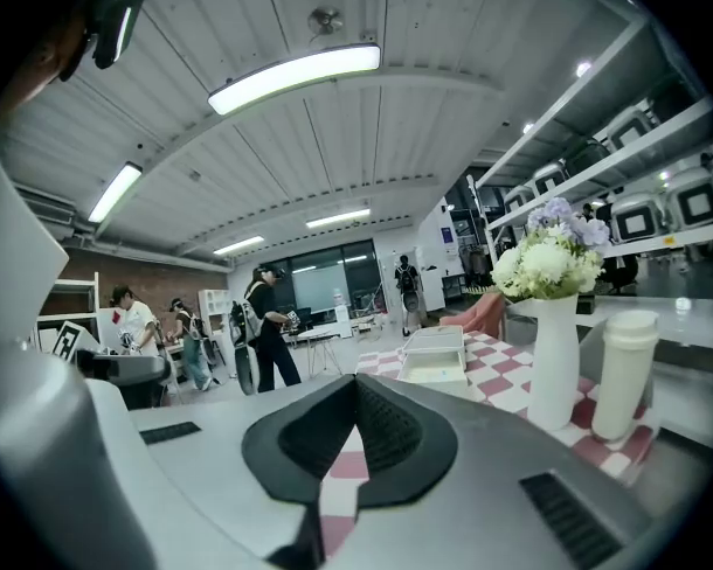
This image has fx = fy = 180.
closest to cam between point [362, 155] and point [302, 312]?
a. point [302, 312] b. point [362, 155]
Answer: b. point [362, 155]
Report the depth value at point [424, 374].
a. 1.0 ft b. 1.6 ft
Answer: b. 1.6 ft
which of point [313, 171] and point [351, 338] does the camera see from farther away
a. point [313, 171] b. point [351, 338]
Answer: b. point [351, 338]
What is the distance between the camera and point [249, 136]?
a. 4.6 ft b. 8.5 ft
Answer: a. 4.6 ft
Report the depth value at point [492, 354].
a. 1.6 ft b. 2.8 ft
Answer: a. 1.6 ft
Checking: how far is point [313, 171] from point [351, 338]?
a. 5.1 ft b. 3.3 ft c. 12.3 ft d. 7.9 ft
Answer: c. 12.3 ft
